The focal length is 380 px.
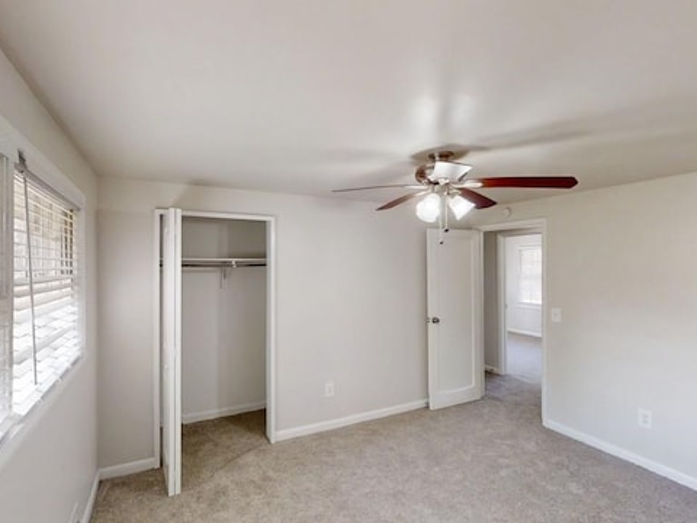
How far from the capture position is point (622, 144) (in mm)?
2219

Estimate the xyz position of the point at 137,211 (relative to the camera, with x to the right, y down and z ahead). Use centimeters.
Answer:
(-162, -38, 277)

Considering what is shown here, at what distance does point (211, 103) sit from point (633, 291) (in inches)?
135

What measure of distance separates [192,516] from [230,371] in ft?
5.45

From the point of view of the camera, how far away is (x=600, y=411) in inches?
135

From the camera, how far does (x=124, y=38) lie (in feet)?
3.56

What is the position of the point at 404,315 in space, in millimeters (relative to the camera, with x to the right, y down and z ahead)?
(580, 583, 4115)

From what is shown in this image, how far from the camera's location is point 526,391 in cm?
486

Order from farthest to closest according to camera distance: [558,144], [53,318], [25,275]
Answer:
[558,144] → [53,318] → [25,275]

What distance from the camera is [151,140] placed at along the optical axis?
6.41 ft

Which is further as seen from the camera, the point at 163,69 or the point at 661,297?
the point at 661,297

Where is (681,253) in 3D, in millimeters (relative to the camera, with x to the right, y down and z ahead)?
(2420, -58, 2977)

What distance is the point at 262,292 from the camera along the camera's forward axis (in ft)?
13.2

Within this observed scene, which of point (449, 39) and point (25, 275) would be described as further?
point (25, 275)

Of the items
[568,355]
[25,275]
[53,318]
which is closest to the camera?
[25,275]

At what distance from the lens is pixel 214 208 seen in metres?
3.11

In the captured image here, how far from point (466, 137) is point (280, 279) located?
200 centimetres

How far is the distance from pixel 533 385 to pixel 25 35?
5702mm

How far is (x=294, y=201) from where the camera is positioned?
11.3ft

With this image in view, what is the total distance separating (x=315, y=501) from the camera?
2509 mm

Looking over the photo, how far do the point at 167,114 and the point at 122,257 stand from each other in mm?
1528

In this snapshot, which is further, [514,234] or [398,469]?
[514,234]

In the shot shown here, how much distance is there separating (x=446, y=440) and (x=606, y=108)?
2842 millimetres
